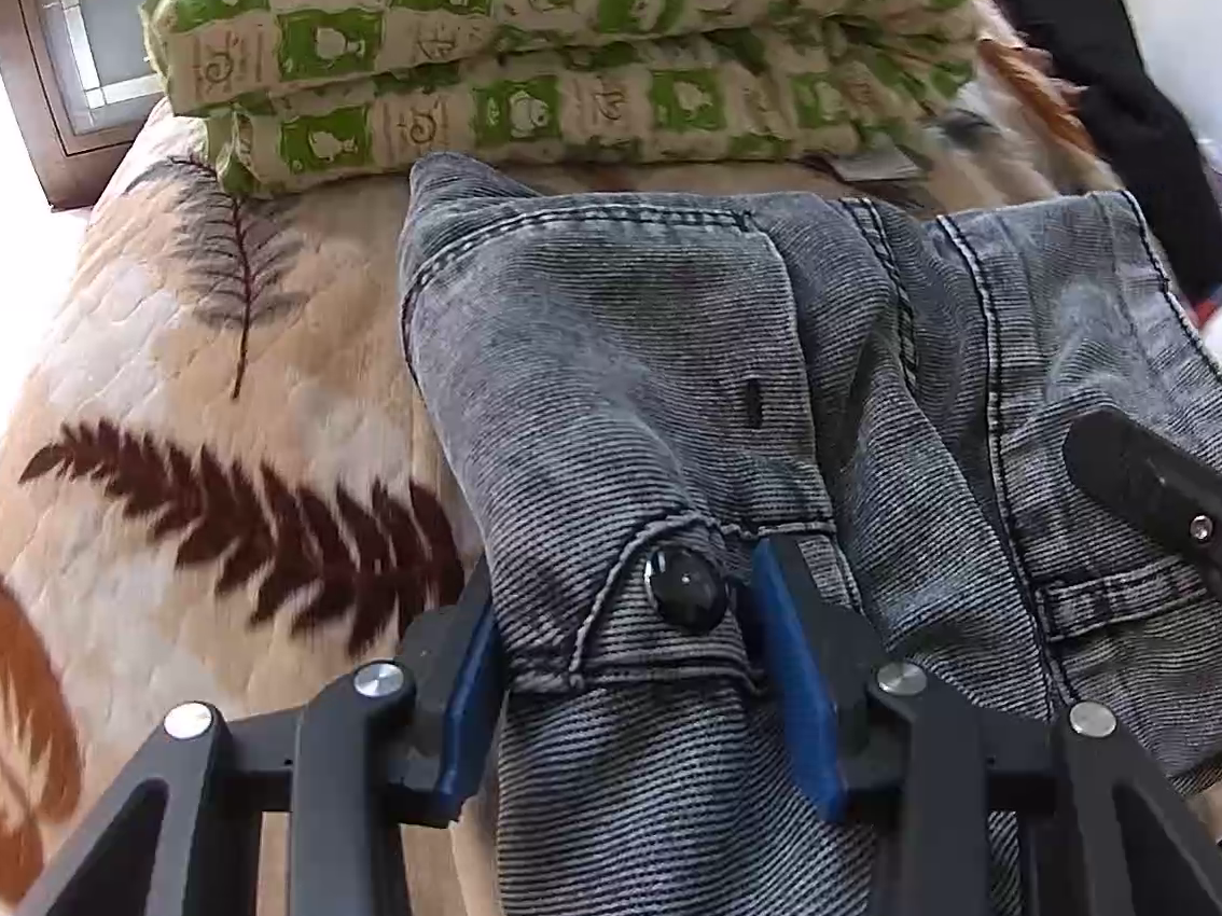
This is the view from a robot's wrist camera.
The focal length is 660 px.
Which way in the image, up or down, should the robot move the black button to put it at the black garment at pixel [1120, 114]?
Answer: Up
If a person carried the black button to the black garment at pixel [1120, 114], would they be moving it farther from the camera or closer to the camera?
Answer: Farther
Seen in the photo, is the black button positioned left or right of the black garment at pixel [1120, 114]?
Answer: Left
